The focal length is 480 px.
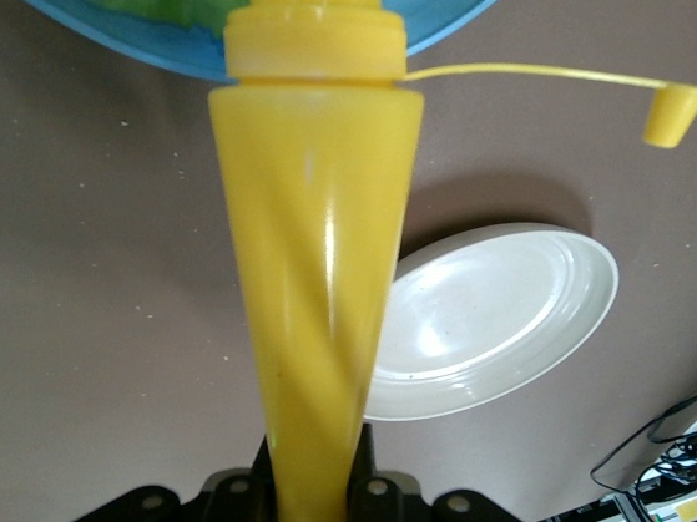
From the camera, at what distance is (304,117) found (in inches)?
3.32

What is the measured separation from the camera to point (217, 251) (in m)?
0.239

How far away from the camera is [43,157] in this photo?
185 millimetres

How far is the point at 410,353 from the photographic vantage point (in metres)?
0.345

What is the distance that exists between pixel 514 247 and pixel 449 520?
199mm

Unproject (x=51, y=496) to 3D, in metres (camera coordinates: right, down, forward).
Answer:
(-0.239, 0.190, 0.382)

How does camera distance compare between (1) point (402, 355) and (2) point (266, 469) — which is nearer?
(2) point (266, 469)

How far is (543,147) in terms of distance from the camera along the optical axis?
24.1cm

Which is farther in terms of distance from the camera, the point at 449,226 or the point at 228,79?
the point at 449,226

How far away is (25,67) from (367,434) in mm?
163

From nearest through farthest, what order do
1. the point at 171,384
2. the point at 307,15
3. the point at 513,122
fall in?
the point at 307,15
the point at 513,122
the point at 171,384

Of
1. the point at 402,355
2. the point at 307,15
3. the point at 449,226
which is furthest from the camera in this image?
the point at 402,355

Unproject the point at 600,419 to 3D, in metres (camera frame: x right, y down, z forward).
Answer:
(0.313, 0.197, 0.586)

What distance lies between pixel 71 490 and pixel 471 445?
0.396 meters

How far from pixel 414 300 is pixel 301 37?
9.00 inches

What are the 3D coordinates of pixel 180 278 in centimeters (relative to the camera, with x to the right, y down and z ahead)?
(-8.6, 0.9, 24.6)

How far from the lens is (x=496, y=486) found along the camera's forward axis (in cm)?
70.2

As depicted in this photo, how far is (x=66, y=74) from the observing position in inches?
6.54

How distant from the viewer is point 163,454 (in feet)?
1.236

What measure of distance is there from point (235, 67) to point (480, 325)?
0.944ft

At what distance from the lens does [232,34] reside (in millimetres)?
87

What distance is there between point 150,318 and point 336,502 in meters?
0.182

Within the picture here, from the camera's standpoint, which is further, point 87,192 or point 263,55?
point 87,192
